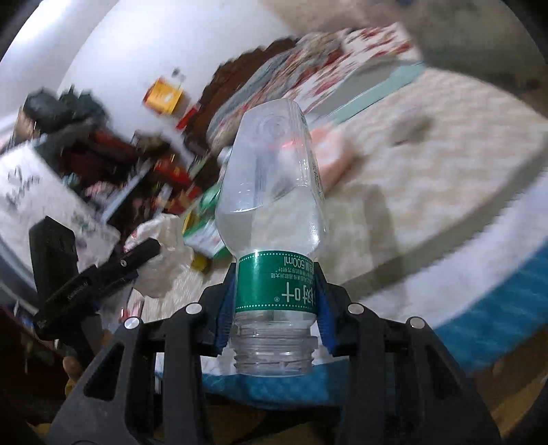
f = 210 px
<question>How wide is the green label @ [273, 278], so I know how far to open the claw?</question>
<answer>3.8 cm</answer>
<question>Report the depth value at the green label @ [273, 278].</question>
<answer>9.5 cm</answer>
